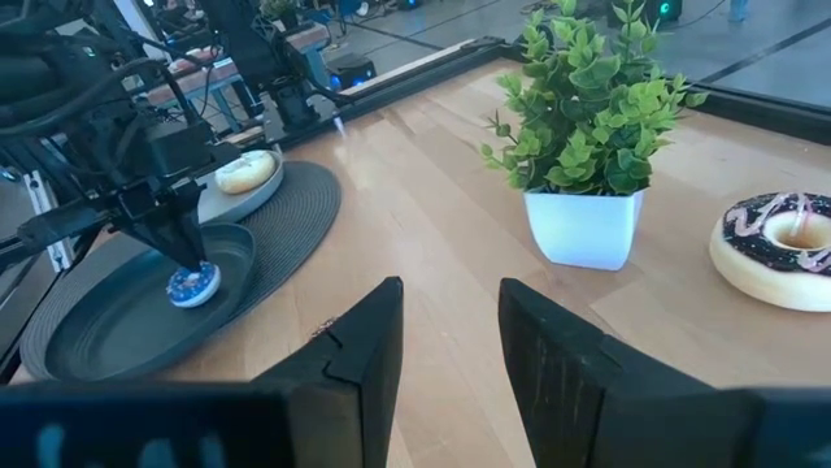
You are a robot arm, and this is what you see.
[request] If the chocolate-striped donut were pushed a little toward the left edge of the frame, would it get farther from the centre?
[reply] no
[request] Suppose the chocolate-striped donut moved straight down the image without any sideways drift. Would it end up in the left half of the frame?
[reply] no
